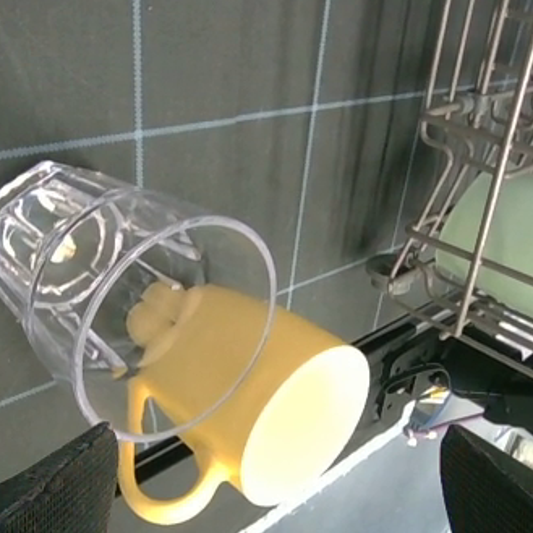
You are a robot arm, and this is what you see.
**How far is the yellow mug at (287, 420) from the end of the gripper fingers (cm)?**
11.2

